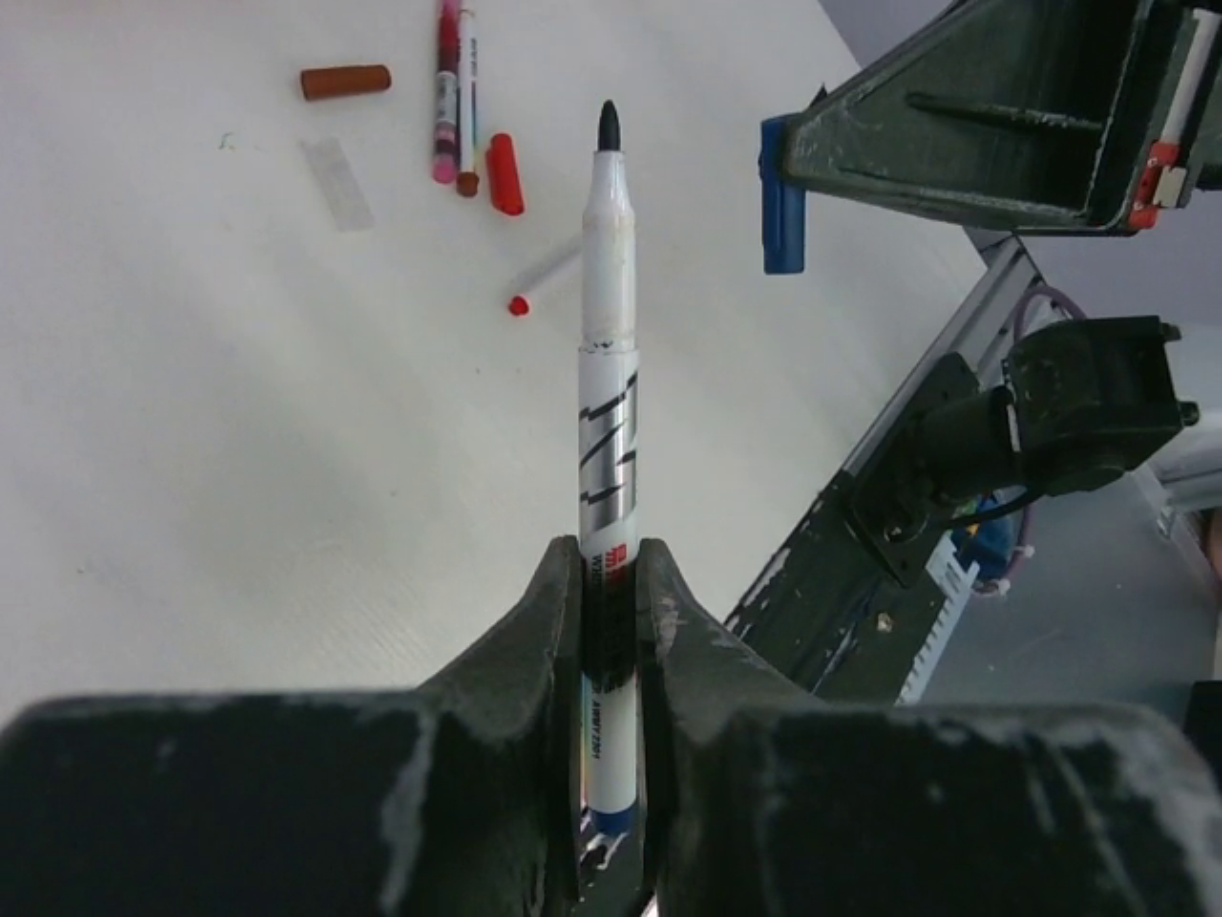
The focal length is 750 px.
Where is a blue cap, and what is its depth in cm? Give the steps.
Pixel: (783, 199)
Edges: (778, 117), (786, 273)
Span in pixels = √((786 − 778)² + (273 − 117)²) = 156 px
True span ≈ 3.9 cm
Distance = focal length × true span / span in pixels = 750 × 3.9 / 156 = 18.8 cm
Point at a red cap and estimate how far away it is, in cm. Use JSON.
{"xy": [503, 161], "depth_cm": 36.5}
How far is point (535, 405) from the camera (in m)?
0.348
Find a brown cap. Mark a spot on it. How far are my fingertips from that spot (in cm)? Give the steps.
Where the fingertips would meet: pixel (611, 553), depth ≈ 14.9 cm
Brown cap: pixel (367, 77), depth ≈ 33.4 cm
Ahead = object depth − fingertip depth = 33.4 − 14.9 = 18.5 cm
Right of the fingertips ≈ -11.3 cm
Down from the fingertips ≈ -19.1 cm
Distance = √(ahead² + right² + down²) = √(18.5² + (-11.3)² + (-19.1)²) = 28.9 cm
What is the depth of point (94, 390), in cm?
25.1
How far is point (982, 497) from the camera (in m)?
0.527
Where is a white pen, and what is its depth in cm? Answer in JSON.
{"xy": [608, 220], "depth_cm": 10.7}
